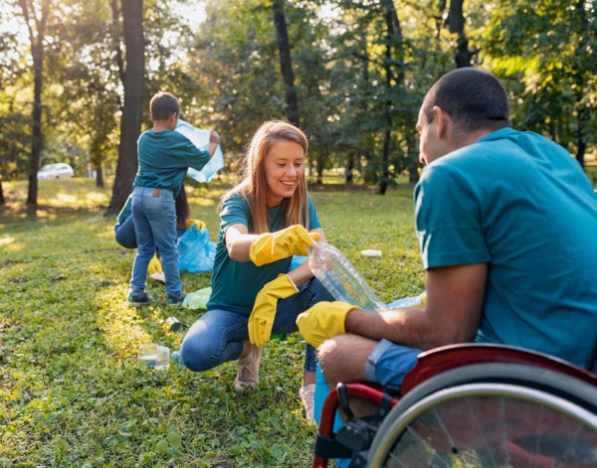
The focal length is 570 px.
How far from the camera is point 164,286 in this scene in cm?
569

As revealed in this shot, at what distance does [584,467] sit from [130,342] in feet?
10.9

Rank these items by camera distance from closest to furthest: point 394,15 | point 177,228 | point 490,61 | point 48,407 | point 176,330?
point 48,407, point 176,330, point 177,228, point 490,61, point 394,15

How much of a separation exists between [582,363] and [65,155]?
49.7m

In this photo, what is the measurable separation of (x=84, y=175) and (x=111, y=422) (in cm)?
5218

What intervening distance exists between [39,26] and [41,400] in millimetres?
18461

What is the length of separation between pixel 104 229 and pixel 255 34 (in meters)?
12.4

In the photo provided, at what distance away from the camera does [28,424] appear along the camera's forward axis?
2898 millimetres

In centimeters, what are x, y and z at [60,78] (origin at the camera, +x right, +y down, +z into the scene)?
(-775, -505, 1861)

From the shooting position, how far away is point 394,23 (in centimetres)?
1698

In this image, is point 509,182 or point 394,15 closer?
point 509,182

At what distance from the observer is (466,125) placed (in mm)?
1788

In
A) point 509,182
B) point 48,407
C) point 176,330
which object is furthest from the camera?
point 176,330

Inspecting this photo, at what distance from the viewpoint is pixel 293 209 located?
10.0 feet

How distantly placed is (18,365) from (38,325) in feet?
2.95

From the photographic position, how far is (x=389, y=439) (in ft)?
4.94

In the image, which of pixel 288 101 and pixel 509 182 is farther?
pixel 288 101

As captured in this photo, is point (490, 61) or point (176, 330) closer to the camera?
point (176, 330)

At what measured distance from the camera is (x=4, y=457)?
2.57 m

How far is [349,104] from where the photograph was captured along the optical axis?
1827cm

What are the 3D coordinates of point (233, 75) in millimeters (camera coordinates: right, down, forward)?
(-2481, -6061, 21797)

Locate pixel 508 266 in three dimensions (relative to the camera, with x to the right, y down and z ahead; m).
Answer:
(0.57, 0.09, 1.56)

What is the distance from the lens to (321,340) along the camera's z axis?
77.3 inches
